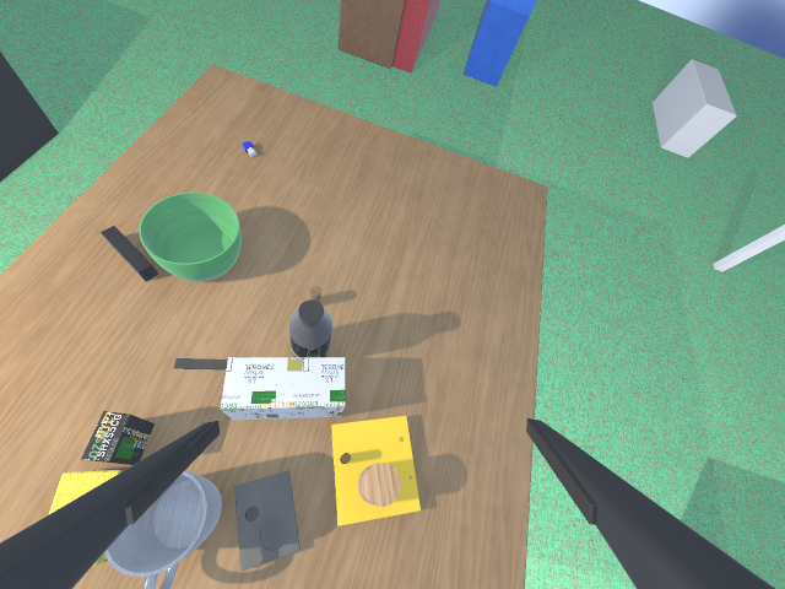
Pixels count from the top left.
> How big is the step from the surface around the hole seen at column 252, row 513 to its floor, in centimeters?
~0.8 cm.
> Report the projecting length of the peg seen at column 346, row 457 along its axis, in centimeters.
~2.9 cm.
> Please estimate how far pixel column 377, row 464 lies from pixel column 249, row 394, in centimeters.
~17.4 cm.
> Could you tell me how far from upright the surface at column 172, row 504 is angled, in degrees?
~90 deg.
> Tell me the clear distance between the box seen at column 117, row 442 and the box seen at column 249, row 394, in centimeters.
~9.4 cm.
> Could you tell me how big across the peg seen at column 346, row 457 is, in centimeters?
~1.2 cm.
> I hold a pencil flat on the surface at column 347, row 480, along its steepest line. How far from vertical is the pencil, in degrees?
~90 deg.
